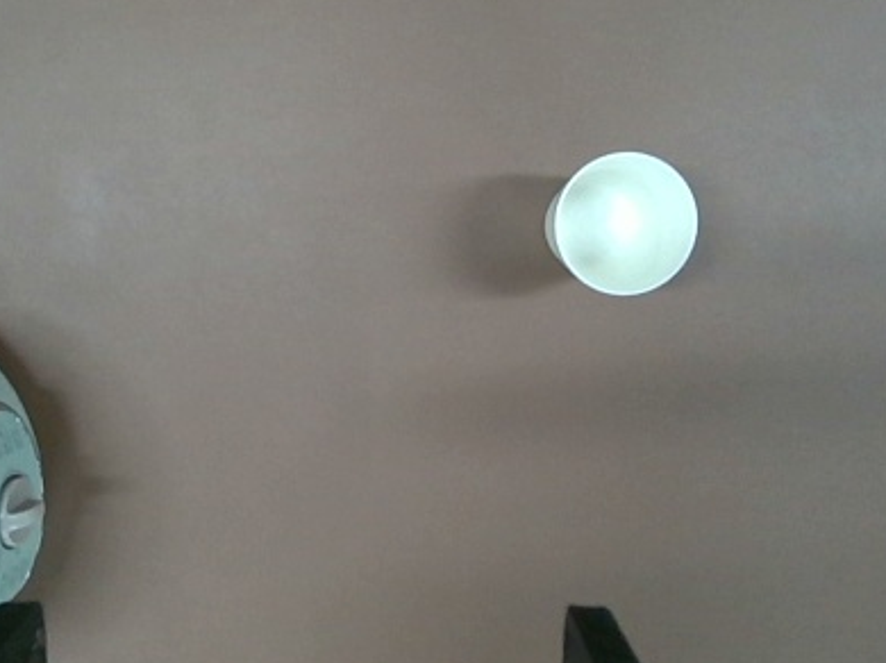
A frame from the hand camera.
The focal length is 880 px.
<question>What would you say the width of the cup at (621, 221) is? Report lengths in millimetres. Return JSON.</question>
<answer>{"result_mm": 80}</answer>
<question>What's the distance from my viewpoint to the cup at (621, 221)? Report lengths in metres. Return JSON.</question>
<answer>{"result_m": 0.509}</answer>
